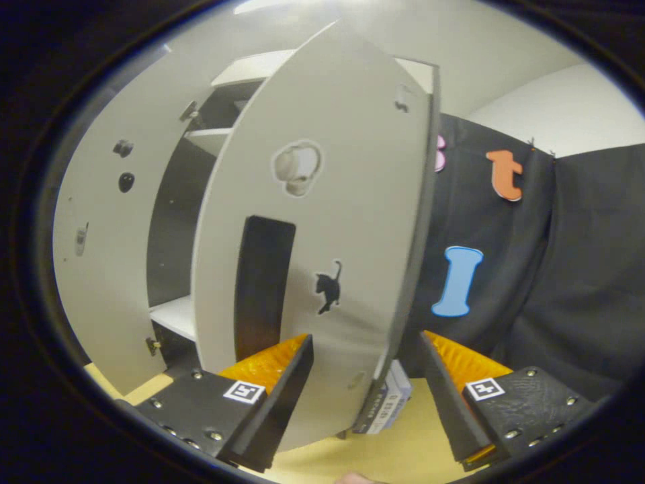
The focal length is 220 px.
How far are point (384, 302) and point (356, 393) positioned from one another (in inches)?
7.52

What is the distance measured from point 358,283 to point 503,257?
29.86 inches

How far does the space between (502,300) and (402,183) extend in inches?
30.94

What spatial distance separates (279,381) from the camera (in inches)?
3.25

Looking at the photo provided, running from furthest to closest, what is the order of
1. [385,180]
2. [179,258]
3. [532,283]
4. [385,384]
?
[532,283] > [179,258] > [385,384] > [385,180]

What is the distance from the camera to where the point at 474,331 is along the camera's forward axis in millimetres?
645

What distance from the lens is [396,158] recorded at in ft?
0.808

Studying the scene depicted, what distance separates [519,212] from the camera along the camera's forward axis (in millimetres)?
604

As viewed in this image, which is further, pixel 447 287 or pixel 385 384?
pixel 447 287

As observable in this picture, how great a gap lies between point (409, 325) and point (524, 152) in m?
1.068

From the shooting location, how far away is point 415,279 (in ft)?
0.929

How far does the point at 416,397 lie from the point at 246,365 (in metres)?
0.849

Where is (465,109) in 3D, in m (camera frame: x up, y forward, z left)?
(1.616, 1.466, -1.380)

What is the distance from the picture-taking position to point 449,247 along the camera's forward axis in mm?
669

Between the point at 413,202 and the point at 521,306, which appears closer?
the point at 413,202

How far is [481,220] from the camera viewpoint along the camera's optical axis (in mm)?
643

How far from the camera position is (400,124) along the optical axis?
244 mm

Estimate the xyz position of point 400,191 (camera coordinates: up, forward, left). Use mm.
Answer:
(75, 254, -98)

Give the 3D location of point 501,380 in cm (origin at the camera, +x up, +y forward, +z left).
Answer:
(-6.8, 4.8, -7.1)

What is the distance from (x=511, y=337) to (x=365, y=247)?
0.993 meters

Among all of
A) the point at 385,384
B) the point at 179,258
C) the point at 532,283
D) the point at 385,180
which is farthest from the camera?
the point at 532,283

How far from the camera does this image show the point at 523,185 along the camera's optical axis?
599 mm

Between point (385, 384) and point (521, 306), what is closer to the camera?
point (385, 384)
